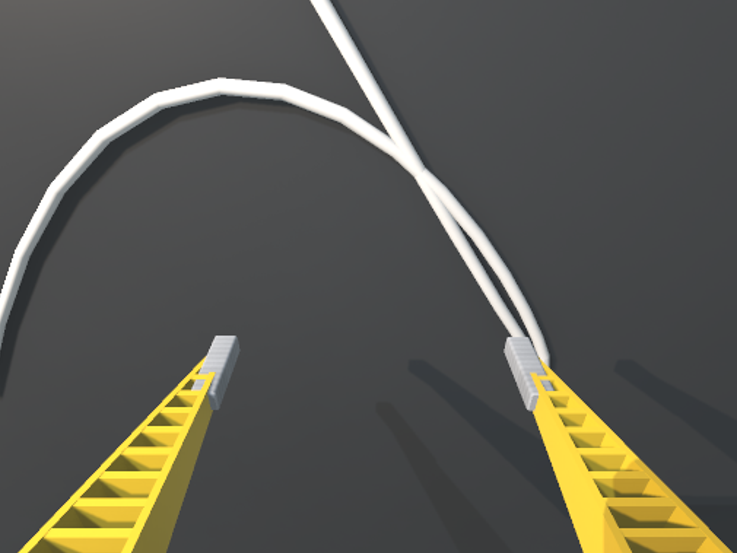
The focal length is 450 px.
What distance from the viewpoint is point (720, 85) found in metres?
0.16

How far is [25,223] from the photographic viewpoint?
194 millimetres

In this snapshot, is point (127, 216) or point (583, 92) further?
point (127, 216)

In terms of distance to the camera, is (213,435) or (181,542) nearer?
(213,435)

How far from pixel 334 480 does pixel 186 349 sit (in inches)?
5.10

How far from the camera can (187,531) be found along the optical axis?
0.32 meters

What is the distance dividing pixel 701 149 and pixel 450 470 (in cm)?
21.3

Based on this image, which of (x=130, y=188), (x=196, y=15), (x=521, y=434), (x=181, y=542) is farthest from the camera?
(x=181, y=542)

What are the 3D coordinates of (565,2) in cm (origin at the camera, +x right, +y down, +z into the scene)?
(6.5, -9.0, 14.7)

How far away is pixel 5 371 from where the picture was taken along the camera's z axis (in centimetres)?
24.1

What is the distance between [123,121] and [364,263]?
0.11 metres

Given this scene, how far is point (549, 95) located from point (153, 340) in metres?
0.21

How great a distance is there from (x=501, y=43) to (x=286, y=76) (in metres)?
0.07

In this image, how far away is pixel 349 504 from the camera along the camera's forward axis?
299mm

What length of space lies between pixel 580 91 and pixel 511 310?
0.320 feet

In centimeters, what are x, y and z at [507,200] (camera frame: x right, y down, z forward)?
(5.7, -3.1, 18.4)

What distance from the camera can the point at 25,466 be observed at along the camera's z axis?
0.933 feet

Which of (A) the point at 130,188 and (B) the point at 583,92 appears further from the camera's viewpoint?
(A) the point at 130,188

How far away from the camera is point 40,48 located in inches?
6.22

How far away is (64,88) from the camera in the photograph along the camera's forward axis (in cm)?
16.5

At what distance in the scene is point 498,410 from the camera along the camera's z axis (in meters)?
0.25

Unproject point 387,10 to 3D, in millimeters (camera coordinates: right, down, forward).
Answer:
(6, -88, 150)

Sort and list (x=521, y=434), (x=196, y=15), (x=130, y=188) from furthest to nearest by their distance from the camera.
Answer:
(x=521, y=434) → (x=130, y=188) → (x=196, y=15)
